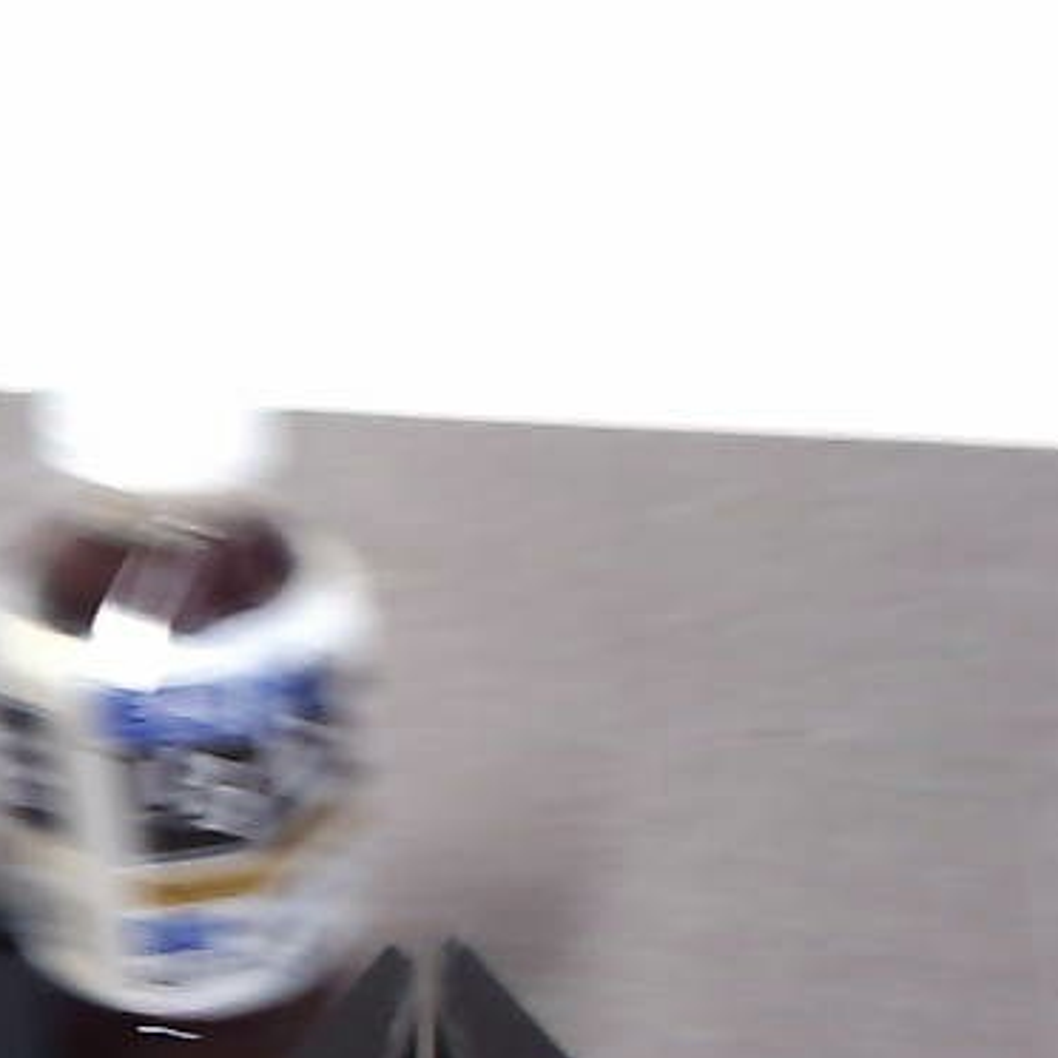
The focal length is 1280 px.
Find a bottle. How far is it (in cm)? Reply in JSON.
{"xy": [172, 638], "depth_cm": 19.3}
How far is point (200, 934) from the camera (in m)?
0.22
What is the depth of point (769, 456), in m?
0.69
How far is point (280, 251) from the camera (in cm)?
67.3
